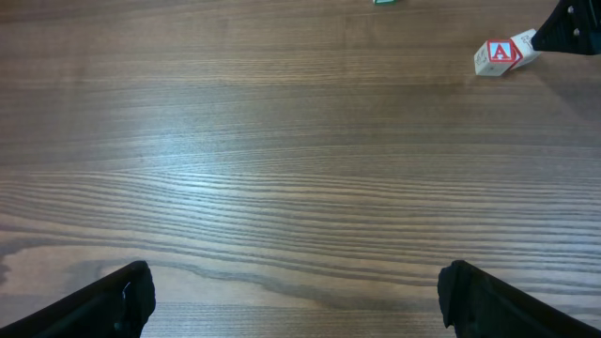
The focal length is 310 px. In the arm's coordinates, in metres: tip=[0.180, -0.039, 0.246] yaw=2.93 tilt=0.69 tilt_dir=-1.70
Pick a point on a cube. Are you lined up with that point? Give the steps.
Cube: at (498, 55)
Where the gripper would land, going straight down: (316, 252)
Gap right in the picture: about 0.210 m
Gap up in the picture: about 0.220 m
Picture right, in the arm's axes = (cos(yaw), sin(yaw)) = (cos(2.93), sin(2.93)) = (-0.978, 0.210)
Picture up, in the arm's axes = (-sin(yaw), cos(yaw)) = (-0.210, -0.978)
Move = gap right * picture right + gap up * picture up = 0.210 * (-0.978, 0.210) + 0.220 * (-0.210, -0.978) = (-0.252, -0.171) m
New position = tip + move = (0.180, -0.039) + (-0.252, -0.171) = (-0.072, -0.210) m
Distance to move = sqrt((-0.252)^2 + (-0.171)^2) = 0.305 m
Lined up (within 0.02 m)? 0.305 >= 0.02, so no
